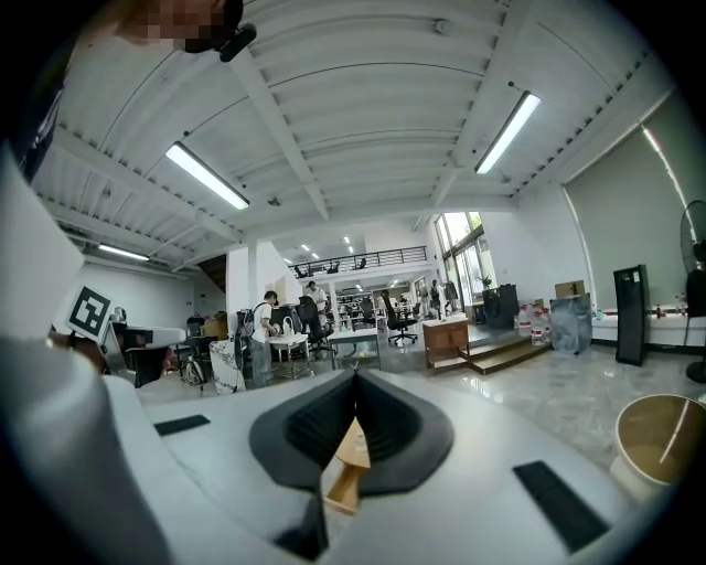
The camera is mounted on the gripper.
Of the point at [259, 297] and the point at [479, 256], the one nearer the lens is the point at [259, 297].
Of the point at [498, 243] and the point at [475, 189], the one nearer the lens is the point at [475, 189].
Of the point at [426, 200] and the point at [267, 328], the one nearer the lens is the point at [267, 328].
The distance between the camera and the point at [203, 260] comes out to 3.38 metres.
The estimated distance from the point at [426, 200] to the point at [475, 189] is 1.00 metres.
